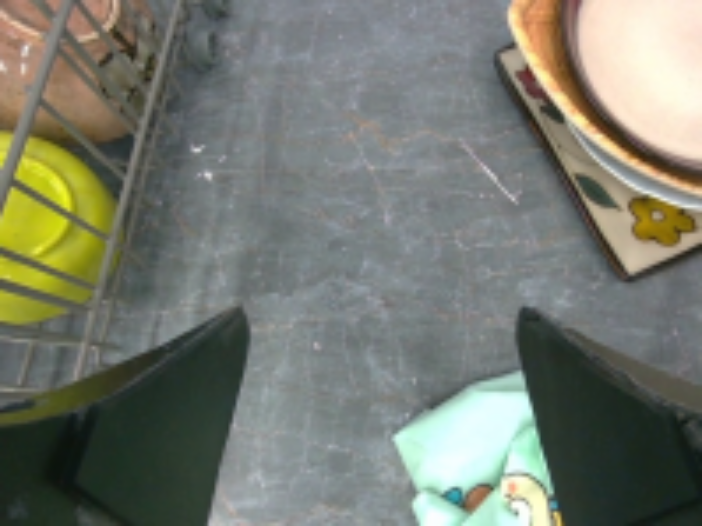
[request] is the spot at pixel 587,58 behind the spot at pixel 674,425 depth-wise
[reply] Yes
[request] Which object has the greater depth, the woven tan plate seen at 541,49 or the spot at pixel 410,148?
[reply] spot at pixel 410,148
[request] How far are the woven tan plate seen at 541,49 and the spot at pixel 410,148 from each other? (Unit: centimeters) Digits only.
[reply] 12.1
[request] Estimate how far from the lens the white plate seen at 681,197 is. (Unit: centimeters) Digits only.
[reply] 29.7
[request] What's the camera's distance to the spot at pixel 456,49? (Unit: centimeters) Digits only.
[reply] 39.8
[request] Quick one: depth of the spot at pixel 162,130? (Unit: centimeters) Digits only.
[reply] 39.0
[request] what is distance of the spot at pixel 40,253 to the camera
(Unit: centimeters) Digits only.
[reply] 26.0
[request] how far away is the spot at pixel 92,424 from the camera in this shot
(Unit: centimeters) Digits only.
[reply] 7.4
